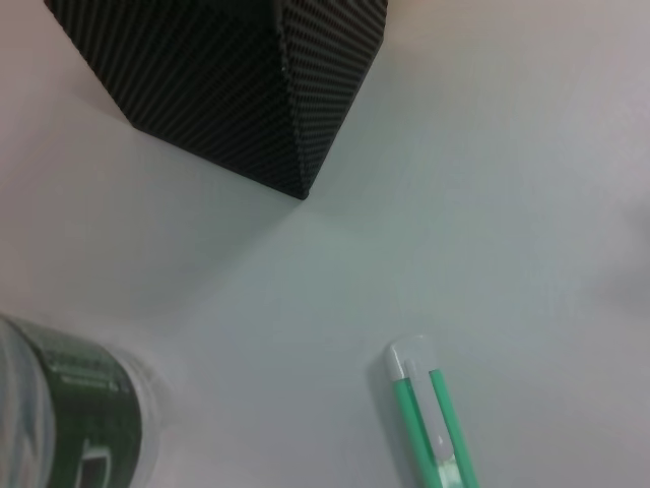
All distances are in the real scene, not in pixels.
d(pixel x=18, y=357, pixel x=637, y=379)	17.4 cm
pixel x=327, y=440 z-depth	19.4 cm
closer one (pixel x=516, y=23, pixel x=247, y=154)	pixel x=247, y=154
pixel x=637, y=379 depth value	19.4 cm
camera depth of pixel x=607, y=350	19.7 cm
camera depth of pixel x=18, y=357	11.8 cm
camera depth of pixel x=61, y=215	22.0 cm
